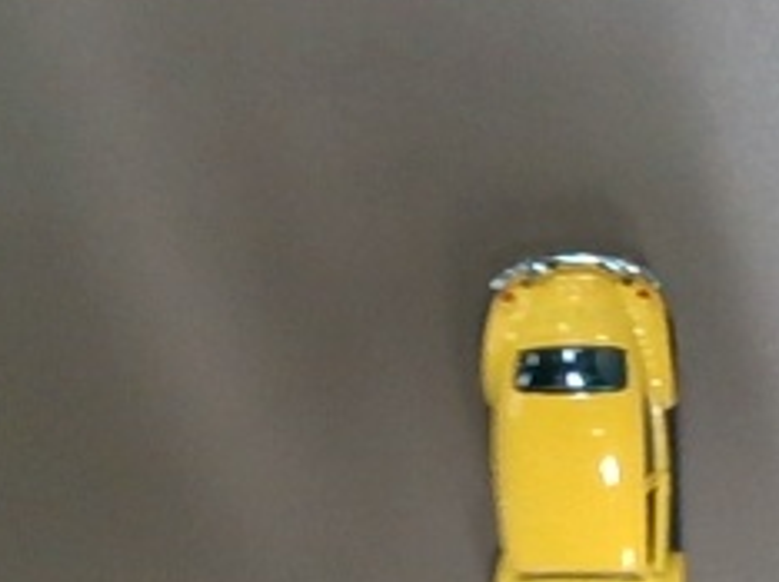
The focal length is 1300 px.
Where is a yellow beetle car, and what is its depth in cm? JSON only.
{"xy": [580, 384], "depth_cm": 29.3}
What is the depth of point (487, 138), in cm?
32.2
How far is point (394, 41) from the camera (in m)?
0.32
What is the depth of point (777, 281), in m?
0.32
